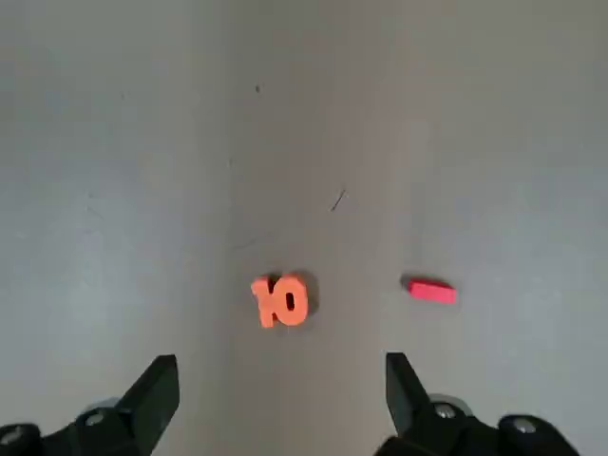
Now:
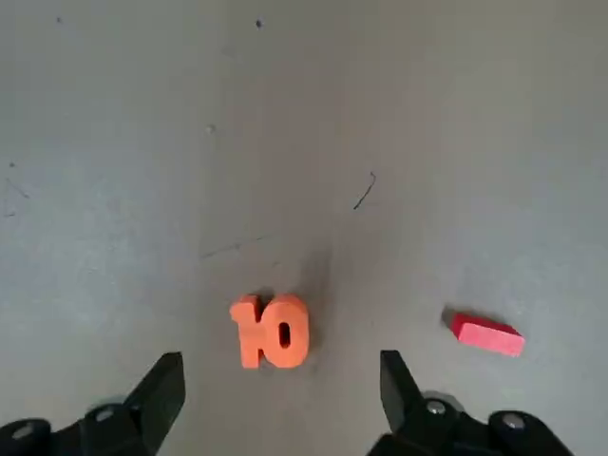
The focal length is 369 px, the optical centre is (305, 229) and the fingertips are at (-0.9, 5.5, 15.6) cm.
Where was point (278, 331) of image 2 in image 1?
[285, 299]
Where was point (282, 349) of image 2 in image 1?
[289, 311]
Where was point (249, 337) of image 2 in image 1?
[265, 305]
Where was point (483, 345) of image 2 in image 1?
[427, 297]
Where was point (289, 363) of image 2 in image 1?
[294, 321]
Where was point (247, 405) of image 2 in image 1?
[266, 355]
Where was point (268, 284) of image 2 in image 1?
[276, 267]
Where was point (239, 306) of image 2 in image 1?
[257, 283]
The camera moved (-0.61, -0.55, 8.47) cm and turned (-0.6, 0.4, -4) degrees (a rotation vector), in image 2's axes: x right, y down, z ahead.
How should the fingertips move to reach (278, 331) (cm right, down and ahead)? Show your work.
Same point in image 1: (285, 299)
Lens distortion: small
Corrected for the turn = (285, 299) rotated by (0.6, -0.4, 4) degrees = (278, 293)
Disparity in y = 293 − 331 = -38 px
Pixels from centre = 293 − 229 = 64 px
Depth = (focal length × move down − pixels from centre × move ahead) / disparity = (369 × (-0.55) − 64 × 8.47) / (-38) = (-202.95 − 542.08) / (-38) = -745.03 / (-38) = 19.6 cm
Right of the camera = (x − centre x) × depth / focal length = (278 − 305) × 19.6 / 369 = -1.4 cm
Down from the camera = (y − centre y) × depth / focal length = (331 − 229) × 19.6 / 369 = 5.4 cm
Offset = (right, down, depth) − fingertips = (-1.4, 5.4, 19.6) − (-0.9, 5.5, 15.6) = (-0.5, -0.1, 4.0) cm
Between the fingers? no
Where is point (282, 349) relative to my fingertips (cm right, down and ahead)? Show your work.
Same point in image 1: (289, 311)
Lens distortion: small
Corrected for the turn = (289, 311) rotated by (0.6, -0.4, 4) degrees = (281, 306)
Disparity in y = 306 − 349 = -43 px
Pixels from centre = 306 − 229 = 77 px
Depth = (focal length × move down − pixels from centre × move ahead) / disparity = (369 × (-0.55) − 77 × 8.47) / (-43) = (-202.95 − 652.19) / (-43) = -855.14 / (-43) = 19.9 cm
Right of the camera = (x − centre x) × depth / focal length = (282 − 305) × 19.9 / 369 = -1.2 cm
Down from the camera = (y − centre y) × depth / focal length = (349 − 229) × 19.9 / 369 = 6.5 cm
Offset = (right, down, depth) − fingertips = (-1.2, 6.5, 19.9) − (-0.9, 5.5, 15.6) = (-0.3, 1.0, 4.3) cm
Between the fingers? no
